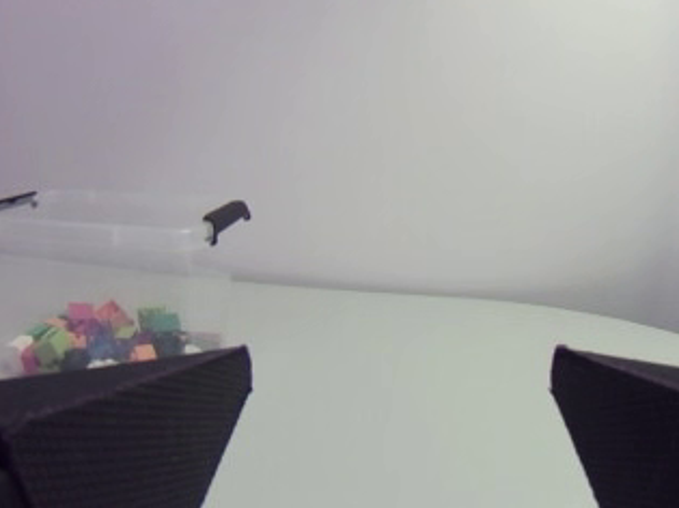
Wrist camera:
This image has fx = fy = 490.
Prompt: In terms of depth, which comes first from the camera: the spot at pixel [104, 341] or the spot at pixel [363, 371]?
(A) the spot at pixel [104, 341]
(B) the spot at pixel [363, 371]
Response: A

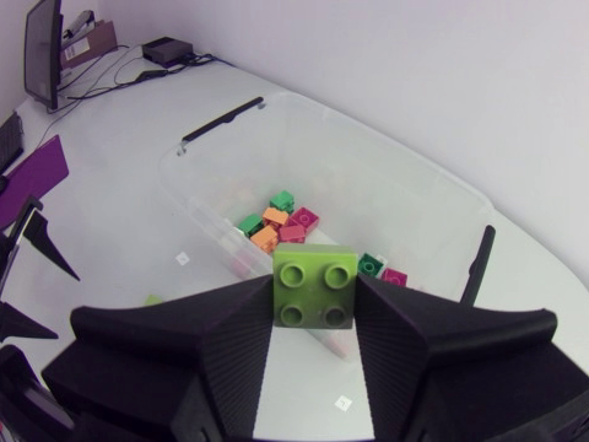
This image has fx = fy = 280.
Prompt: In terms of depth, which comes first from the camera: the green brick at pixel [315, 285] or the container at pixel [341, 146]?
(A) the container
(B) the green brick
Response: B

